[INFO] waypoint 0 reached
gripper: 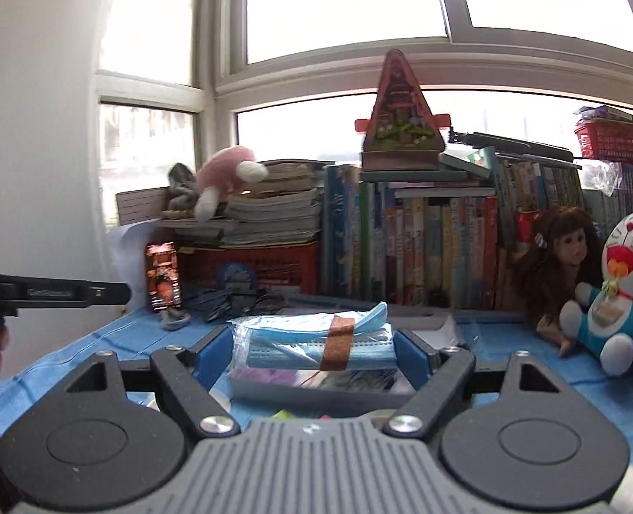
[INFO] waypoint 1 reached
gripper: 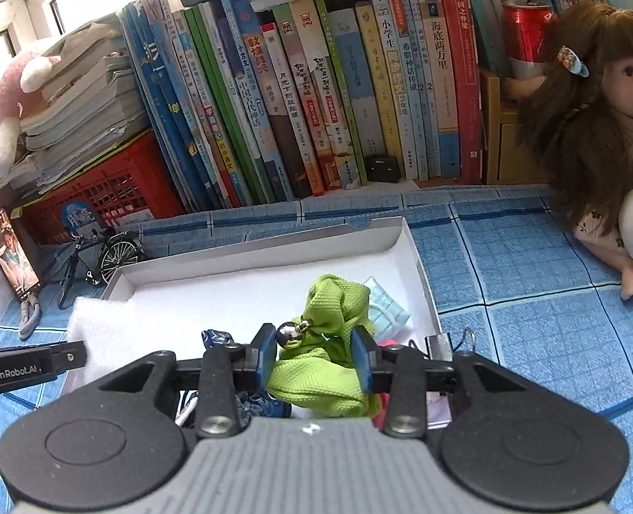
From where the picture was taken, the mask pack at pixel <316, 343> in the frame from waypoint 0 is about 5.3 inches away.
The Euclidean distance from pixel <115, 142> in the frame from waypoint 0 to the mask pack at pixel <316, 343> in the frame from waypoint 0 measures 28.3 inches.
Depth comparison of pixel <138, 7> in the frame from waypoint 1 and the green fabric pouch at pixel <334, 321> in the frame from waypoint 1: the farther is pixel <138, 7> in the frame from waypoint 1.
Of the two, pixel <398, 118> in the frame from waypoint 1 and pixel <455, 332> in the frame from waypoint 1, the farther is pixel <398, 118> in the frame from waypoint 1.
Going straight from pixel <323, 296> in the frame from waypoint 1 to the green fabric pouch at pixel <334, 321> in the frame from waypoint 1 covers 0.5 inches.
